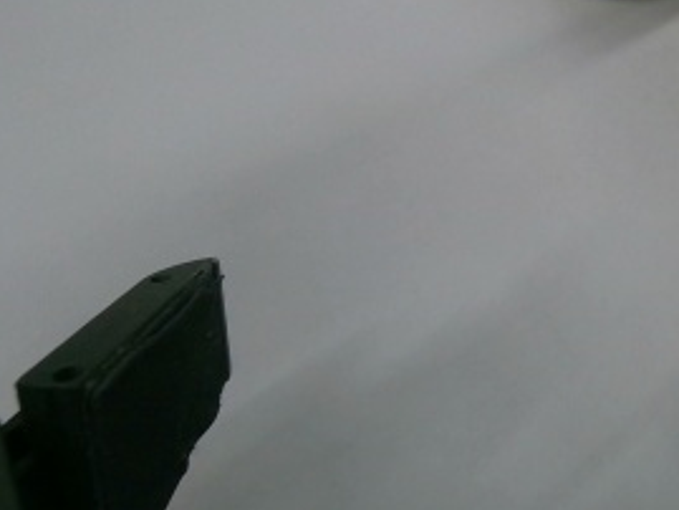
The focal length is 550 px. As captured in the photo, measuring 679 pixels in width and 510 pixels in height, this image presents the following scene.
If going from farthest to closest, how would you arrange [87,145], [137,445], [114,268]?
[87,145]
[114,268]
[137,445]

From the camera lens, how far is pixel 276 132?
0.169m

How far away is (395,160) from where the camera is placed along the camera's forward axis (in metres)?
0.161

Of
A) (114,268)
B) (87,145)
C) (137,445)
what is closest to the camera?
(137,445)

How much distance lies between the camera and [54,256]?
0.490ft

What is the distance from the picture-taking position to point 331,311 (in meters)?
0.136

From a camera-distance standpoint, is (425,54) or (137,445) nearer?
(137,445)

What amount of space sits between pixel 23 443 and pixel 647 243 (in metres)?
0.144

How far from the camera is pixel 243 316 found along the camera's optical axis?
137 mm

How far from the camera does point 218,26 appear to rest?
196mm

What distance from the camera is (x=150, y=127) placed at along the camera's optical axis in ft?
0.564

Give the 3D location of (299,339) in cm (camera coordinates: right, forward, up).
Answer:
(-0.9, 13.3, -2.0)

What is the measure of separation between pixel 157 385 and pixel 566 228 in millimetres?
114

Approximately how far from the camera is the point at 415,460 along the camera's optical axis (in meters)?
0.117

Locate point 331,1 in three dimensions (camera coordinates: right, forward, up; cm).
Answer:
(-0.2, 20.2, 9.4)

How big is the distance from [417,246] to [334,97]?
6.1cm

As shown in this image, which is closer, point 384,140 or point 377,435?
point 377,435

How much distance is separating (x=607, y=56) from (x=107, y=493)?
193 mm

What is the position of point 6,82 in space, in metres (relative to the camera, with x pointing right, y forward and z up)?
(-0.104, 0.185, 0.055)

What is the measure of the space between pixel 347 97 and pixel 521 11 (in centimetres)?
7.9

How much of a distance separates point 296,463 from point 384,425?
2.0cm

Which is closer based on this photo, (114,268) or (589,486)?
(589,486)

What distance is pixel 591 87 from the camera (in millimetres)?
174
